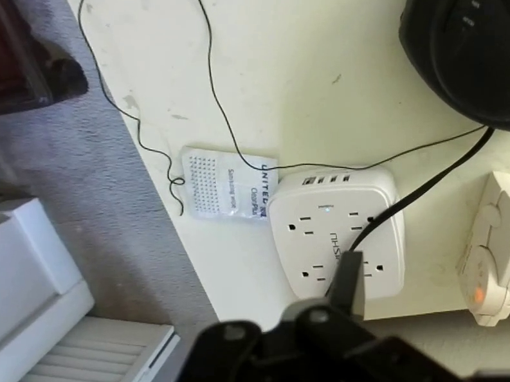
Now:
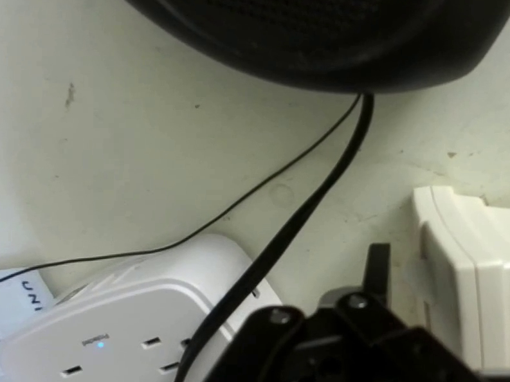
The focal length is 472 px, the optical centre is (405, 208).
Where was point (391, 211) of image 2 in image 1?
[475, 178]
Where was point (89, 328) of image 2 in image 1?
[325, 200]
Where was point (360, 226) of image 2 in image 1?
[457, 181]
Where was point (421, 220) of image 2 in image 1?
[501, 189]
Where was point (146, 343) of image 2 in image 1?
[350, 214]
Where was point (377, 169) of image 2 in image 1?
[477, 156]
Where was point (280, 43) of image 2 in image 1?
[476, 104]
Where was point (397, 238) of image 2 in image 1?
[473, 192]
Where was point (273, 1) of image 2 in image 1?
[481, 89]
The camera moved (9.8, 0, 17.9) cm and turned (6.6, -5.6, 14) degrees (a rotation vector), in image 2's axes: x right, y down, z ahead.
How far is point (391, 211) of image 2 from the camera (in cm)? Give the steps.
In image 1: (475, 178)
Lens distortion: small
Without the rotation = (475, 178) rotated by (-6.6, 5.6, -14) degrees = (519, 210)
Disparity in x = 519 - 391 = 128 px
Pixels from centre = 519 - 405 = 114 px
Depth = (focal length * move right - pixels from centre * move ahead) / disparity = (472 * 9.8 - 114 * 17.9) / 128 = (4625.6 - 2040.6) / 128 = 2585 / 128 = 20.2 cm
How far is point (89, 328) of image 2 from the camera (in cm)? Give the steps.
In image 1: (325, 200)
Lens distortion: small
Without the rotation = (325, 200) rotated by (-6.6, 5.6, -14) degrees = (378, 268)
Disparity in x = 378 - 89 = 289 px
Pixels from centre = 378 - 405 = -27 px
Depth = (focal length * move right - pixels from centre * move ahead) / disparity = (472 * 9.8 - (-27) * 17.9) / 289 = (4625.6 - (-483.3)) / 289 = 5108.9 / 289 = 17.7 cm
